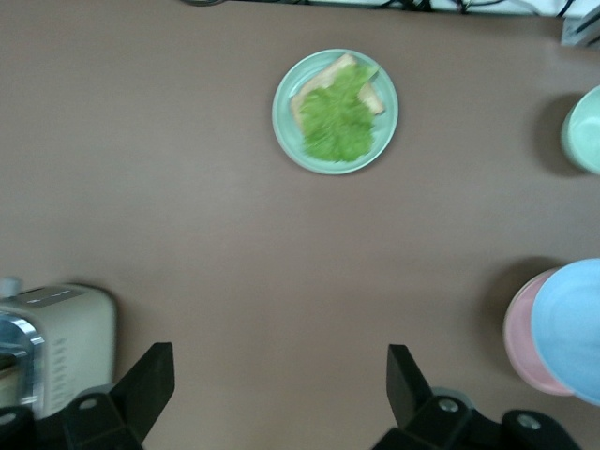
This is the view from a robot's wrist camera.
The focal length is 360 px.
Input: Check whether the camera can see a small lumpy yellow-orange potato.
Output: no
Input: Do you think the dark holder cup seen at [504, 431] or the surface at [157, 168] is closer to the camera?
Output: I can't tell, because I don't see any dark holder cup.
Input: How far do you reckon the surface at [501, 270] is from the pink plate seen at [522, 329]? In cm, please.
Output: around 10.0 cm
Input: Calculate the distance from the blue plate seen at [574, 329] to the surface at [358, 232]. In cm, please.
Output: around 33.1 cm
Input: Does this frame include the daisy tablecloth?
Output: no
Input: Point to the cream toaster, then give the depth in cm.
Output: [56, 341], 50.7 cm
